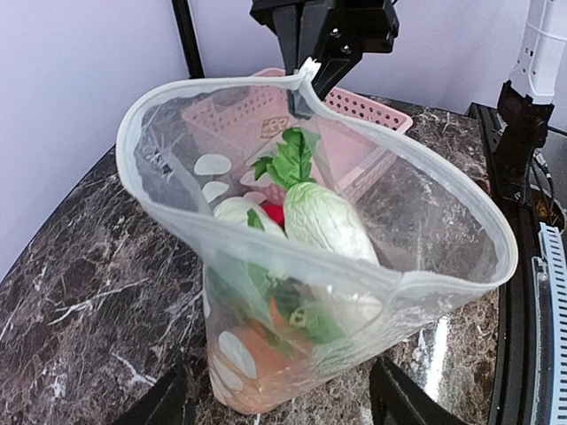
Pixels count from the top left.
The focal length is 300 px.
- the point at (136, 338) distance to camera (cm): 30.5
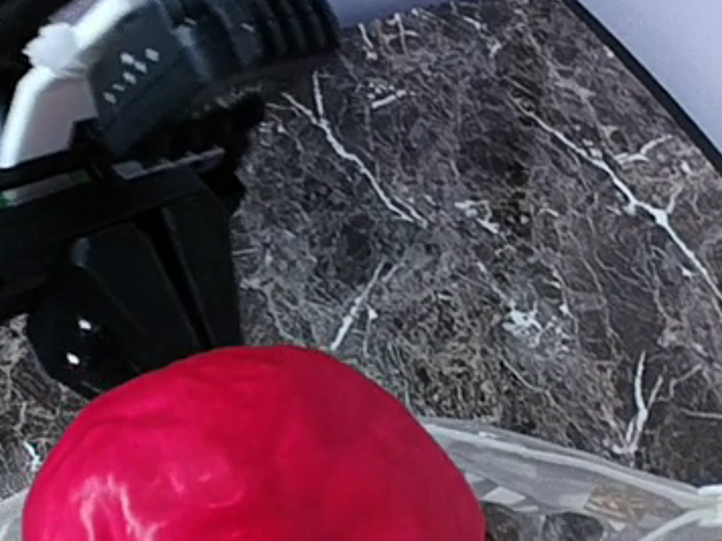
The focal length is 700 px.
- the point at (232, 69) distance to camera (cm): 11.4
